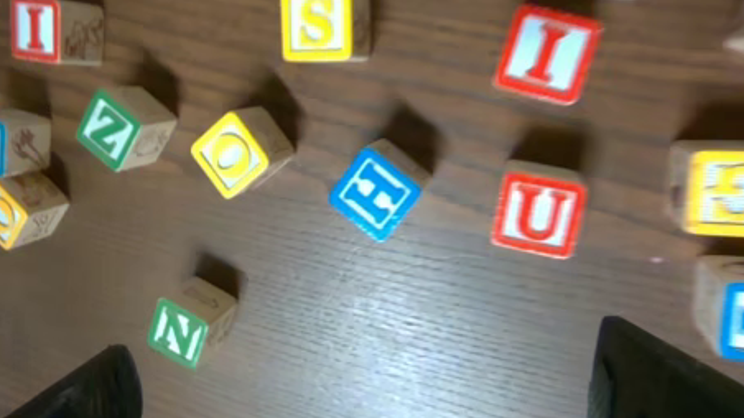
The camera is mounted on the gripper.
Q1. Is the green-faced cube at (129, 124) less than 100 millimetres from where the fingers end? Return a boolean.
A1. False

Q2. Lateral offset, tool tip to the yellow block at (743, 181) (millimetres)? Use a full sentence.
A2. To be in line with the yellow block at (743, 181), the fingertips should slide 135 millimetres to the right.

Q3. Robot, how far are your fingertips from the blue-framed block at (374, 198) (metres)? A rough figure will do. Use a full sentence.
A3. The gap from the gripper tips to the blue-framed block at (374, 198) is around 0.13 metres.

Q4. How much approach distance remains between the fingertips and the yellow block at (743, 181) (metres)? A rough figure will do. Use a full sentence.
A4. Along the gripper's pointing direction, the yellow block at (743, 181) lies ahead of the fingertips by 0.09 metres.

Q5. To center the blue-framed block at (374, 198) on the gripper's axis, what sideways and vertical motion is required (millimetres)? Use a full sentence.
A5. To line the gripper up with the blue-framed block at (374, 198) in its own frame, it should move 10 millimetres to the right and 27 millimetres down.

